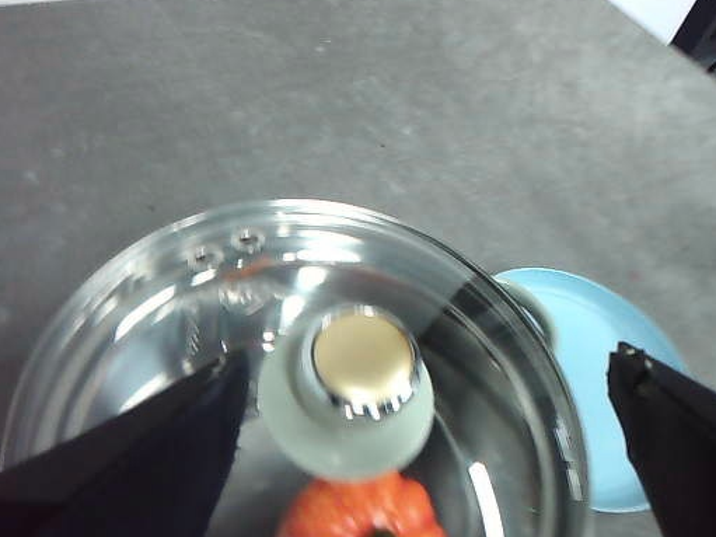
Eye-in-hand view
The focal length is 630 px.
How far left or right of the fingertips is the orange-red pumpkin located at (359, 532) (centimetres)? Left by 3.2cm.
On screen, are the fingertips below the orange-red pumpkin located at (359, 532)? No.
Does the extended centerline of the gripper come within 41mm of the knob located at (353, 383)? No.
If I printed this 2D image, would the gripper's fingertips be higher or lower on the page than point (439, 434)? Higher.
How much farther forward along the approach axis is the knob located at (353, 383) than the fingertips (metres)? 0.081m.
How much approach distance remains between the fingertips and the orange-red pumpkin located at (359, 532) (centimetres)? 10.5cm.
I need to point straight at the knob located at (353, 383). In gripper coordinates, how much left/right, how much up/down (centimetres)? Left by 2.8cm, down by 5.8cm.
